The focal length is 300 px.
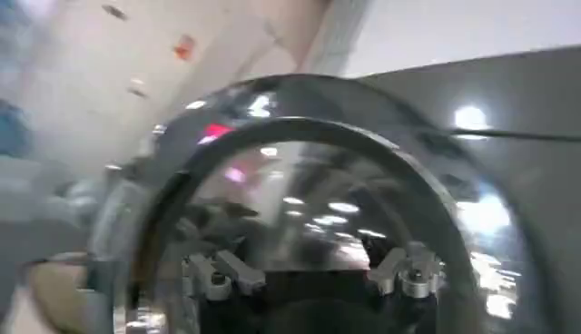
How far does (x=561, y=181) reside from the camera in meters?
0.373

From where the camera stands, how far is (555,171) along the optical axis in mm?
382

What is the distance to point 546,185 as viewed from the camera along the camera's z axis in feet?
1.246

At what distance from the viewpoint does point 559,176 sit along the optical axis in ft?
1.234

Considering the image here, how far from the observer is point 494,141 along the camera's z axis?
1.465 feet

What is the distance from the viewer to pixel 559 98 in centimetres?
41.2

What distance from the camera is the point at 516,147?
42.2cm
